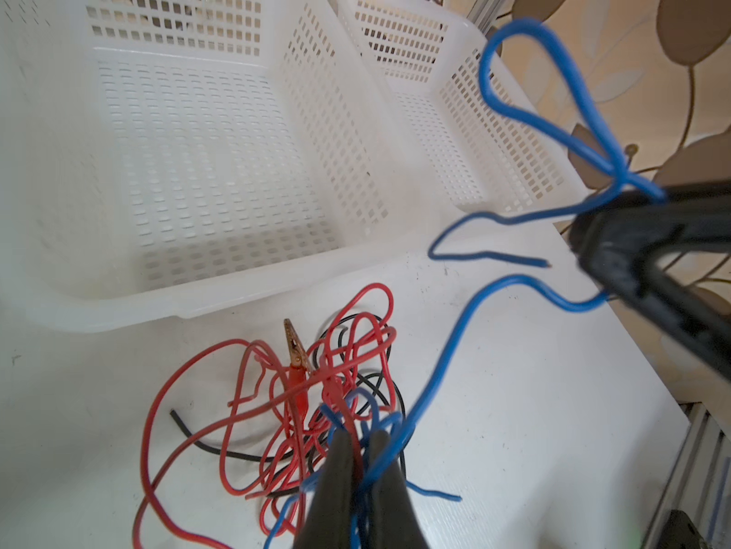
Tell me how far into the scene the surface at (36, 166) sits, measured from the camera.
It's roughly 0.161 metres from the lens.
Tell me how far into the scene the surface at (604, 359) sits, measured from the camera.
It's roughly 0.437 metres from the lens.
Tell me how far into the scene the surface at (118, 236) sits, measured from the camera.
It's roughly 0.235 metres from the lens.
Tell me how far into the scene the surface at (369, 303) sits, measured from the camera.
It's roughly 0.315 metres from the lens.
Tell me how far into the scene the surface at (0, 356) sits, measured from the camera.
It's roughly 0.189 metres from the lens.
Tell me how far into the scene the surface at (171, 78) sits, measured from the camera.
It's roughly 0.324 metres from the lens.
